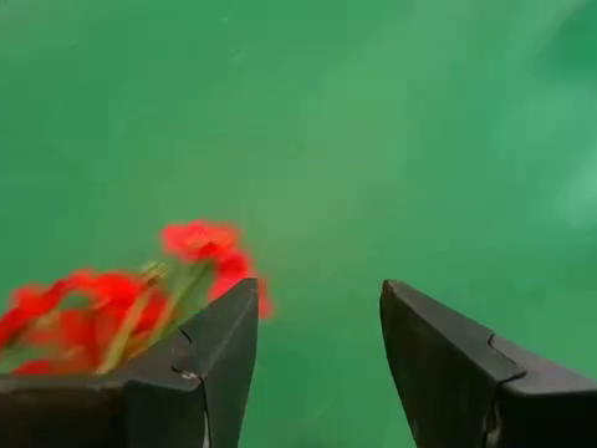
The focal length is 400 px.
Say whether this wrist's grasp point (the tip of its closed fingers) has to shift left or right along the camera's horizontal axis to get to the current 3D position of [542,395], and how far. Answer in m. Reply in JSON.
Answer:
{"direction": "right", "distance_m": 0.028}

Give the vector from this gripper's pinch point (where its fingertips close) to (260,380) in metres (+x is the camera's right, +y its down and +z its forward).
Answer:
(-0.024, 0.068, 0.116)

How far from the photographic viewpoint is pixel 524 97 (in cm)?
30.8

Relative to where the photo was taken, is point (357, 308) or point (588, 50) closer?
point (357, 308)

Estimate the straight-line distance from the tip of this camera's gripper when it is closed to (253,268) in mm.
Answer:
136

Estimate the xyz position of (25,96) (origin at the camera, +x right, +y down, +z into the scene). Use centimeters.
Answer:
(-17.3, -8.1, 24.3)

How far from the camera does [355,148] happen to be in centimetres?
27.4

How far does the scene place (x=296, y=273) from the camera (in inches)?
9.67

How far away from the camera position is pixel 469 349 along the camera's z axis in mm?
69

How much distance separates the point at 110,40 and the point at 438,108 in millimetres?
231

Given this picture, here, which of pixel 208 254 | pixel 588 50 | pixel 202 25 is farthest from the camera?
pixel 588 50

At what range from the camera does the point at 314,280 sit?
0.808ft

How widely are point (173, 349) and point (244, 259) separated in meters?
0.175

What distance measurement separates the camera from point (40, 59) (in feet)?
0.821

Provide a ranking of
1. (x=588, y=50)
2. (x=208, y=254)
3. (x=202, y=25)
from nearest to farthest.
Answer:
(x=208, y=254) < (x=202, y=25) < (x=588, y=50)

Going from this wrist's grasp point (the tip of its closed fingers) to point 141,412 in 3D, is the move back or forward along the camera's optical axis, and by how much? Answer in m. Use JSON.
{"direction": "back", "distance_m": 0.064}

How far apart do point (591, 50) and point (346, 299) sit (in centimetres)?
28.2

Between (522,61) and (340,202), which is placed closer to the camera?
(340,202)

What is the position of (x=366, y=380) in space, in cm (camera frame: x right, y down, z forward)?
(3.9, 9.1, 23.7)

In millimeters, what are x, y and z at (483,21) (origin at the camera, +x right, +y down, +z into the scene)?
(141, -155, 319)

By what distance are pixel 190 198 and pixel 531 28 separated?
294mm

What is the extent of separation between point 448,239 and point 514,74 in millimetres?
144

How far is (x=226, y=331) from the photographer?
0.246 ft

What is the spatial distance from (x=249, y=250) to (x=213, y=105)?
10.0 cm

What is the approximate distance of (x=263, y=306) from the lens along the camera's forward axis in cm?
23.7

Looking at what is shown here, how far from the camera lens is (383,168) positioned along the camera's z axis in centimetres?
27.4

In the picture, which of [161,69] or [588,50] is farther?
[588,50]
